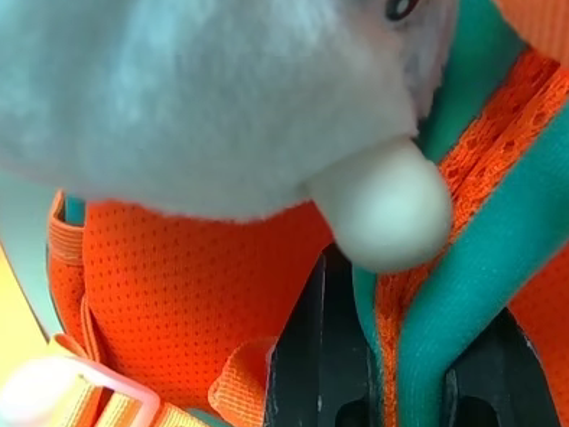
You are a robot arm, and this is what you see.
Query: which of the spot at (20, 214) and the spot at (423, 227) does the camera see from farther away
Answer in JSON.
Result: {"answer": "spot at (20, 214)"}
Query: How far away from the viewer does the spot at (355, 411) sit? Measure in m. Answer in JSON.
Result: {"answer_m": 0.079}
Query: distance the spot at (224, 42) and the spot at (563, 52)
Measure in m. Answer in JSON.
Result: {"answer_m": 0.036}
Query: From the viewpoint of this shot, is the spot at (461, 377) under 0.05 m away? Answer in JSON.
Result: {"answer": false}
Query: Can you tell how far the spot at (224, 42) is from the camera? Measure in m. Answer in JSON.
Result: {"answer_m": 0.064}
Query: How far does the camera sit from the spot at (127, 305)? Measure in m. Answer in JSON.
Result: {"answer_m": 0.146}
